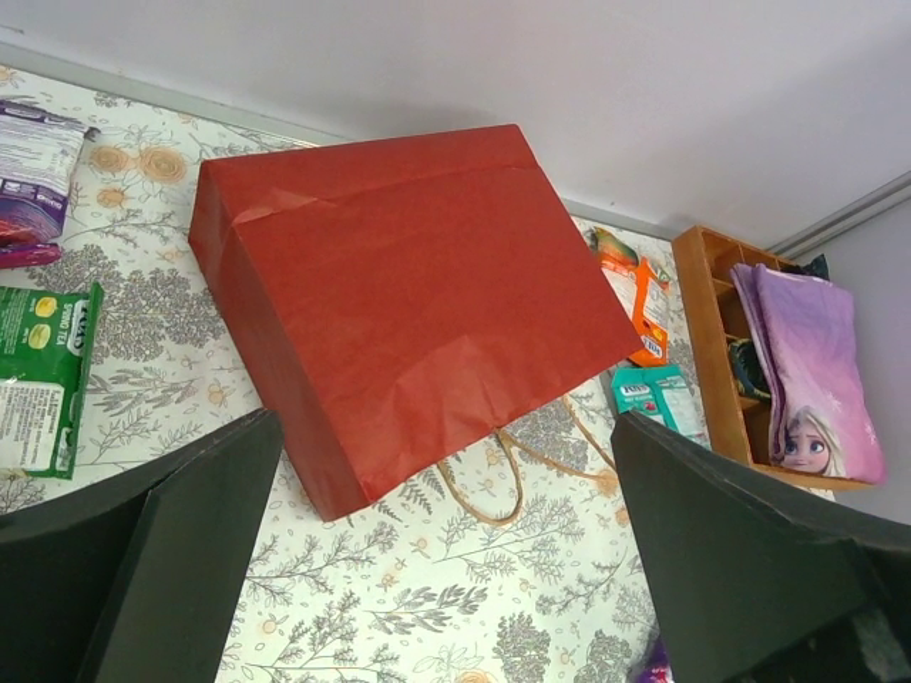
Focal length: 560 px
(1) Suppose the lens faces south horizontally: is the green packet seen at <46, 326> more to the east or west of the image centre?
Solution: east
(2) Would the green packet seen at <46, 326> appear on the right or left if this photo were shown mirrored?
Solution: right
